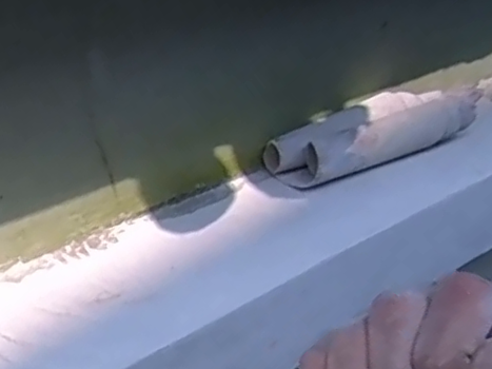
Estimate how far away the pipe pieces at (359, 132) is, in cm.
43.3
